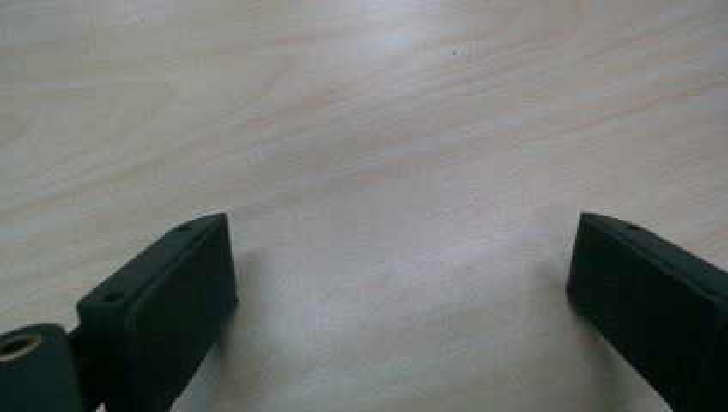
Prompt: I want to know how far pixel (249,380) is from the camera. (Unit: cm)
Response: 9.1 centimetres

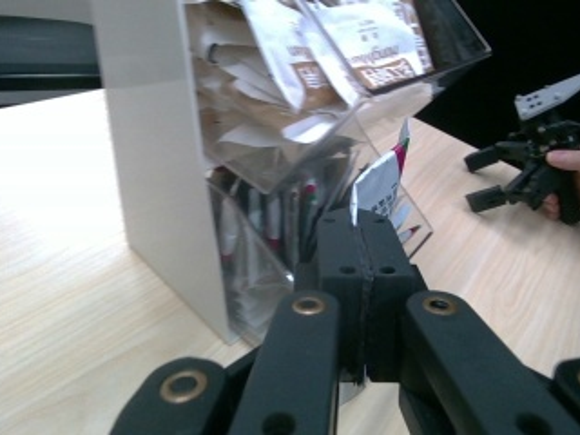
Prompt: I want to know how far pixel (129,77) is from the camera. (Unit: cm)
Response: 21.6 centimetres

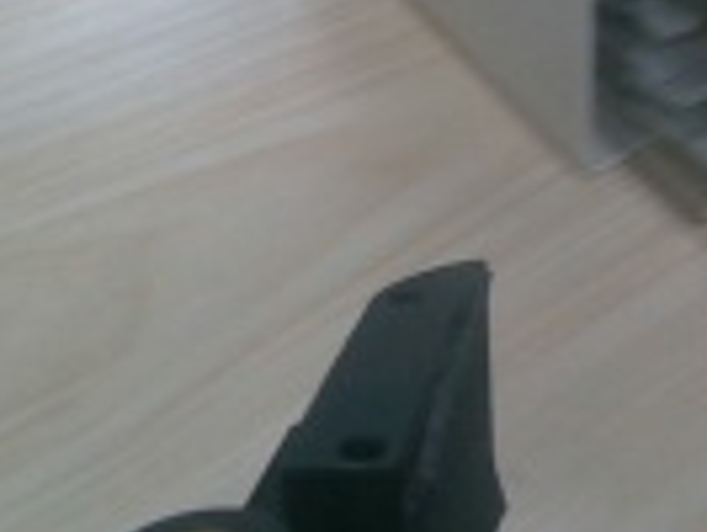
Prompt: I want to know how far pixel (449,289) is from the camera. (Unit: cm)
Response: 9.8 centimetres

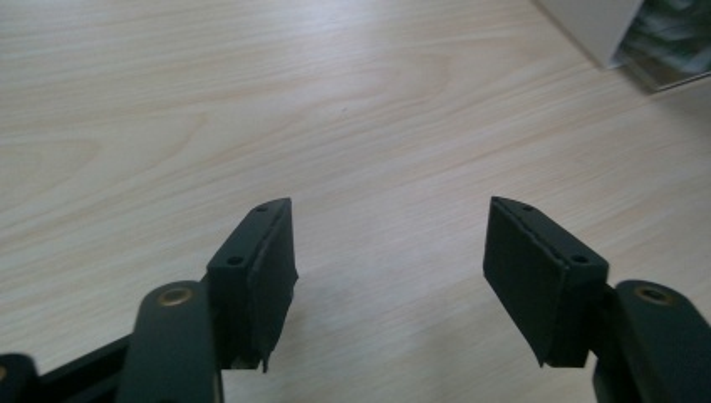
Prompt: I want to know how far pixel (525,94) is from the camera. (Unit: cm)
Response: 18.4 centimetres

